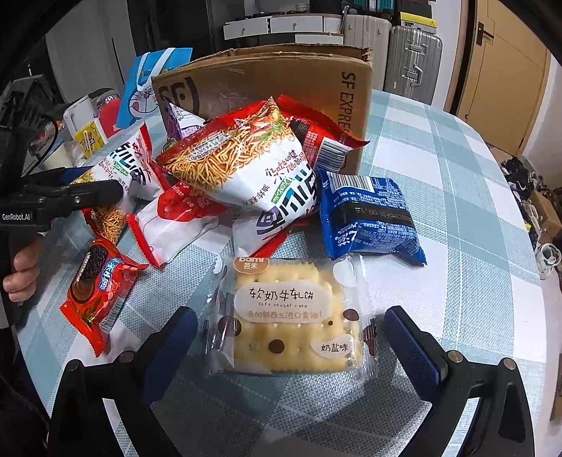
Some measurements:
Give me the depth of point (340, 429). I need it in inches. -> Roughly 3.3in
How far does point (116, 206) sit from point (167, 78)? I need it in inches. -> Roughly 5.4in
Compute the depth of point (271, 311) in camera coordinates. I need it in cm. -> Roughly 11.0cm
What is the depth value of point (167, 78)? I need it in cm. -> Roughly 17.2cm
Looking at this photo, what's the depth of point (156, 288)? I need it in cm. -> Roughly 14.9cm
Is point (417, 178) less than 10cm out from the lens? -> No
